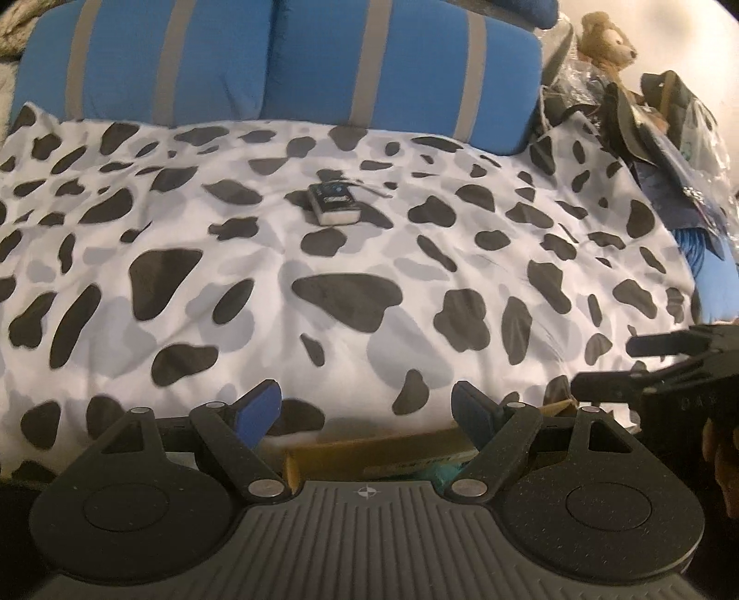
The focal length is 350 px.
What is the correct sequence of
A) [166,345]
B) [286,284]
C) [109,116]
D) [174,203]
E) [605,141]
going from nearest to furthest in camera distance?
[166,345], [286,284], [174,203], [109,116], [605,141]

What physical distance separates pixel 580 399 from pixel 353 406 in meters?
0.174

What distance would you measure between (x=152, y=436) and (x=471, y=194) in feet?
1.776

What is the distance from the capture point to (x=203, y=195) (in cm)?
38.2

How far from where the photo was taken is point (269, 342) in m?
0.276

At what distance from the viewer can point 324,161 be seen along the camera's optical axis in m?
0.525

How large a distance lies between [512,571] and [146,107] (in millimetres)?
744

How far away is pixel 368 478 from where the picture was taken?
275 millimetres

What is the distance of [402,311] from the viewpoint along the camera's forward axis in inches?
12.99

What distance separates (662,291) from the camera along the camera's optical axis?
0.431 meters

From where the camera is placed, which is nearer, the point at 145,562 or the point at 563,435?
the point at 145,562

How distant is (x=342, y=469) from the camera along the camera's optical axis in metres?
0.252

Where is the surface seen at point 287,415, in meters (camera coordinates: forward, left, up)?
(0.258, 0.062, -0.085)

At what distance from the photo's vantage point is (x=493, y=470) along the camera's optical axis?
2.56 inches

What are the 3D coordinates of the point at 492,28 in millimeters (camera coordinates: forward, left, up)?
(514, -268, 595)

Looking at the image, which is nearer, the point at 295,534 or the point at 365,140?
the point at 295,534

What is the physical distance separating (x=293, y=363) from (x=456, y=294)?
0.184 meters

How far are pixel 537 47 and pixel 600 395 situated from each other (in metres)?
0.802

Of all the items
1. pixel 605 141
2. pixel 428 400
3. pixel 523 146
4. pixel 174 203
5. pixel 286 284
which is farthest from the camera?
pixel 523 146

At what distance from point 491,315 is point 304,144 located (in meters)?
0.420

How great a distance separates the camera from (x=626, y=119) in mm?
543

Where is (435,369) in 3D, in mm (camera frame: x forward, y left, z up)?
(302, -62, -56)

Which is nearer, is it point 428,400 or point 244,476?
point 244,476
